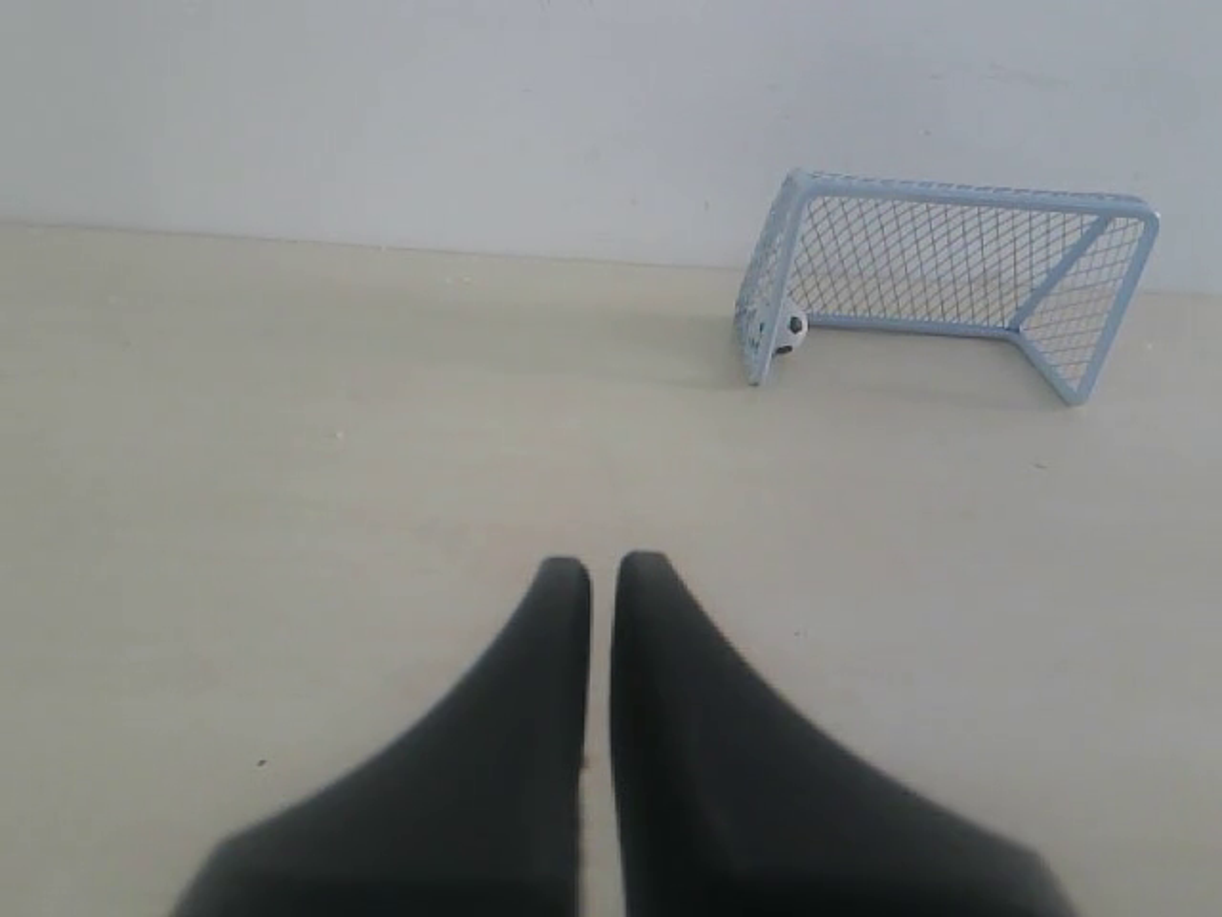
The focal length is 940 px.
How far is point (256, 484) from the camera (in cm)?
44.8
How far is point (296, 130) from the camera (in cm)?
65.4
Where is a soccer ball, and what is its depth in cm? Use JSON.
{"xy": [791, 333], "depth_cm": 57.2}
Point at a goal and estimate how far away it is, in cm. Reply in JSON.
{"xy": [1028, 268], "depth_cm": 62.4}
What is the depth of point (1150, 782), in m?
0.34
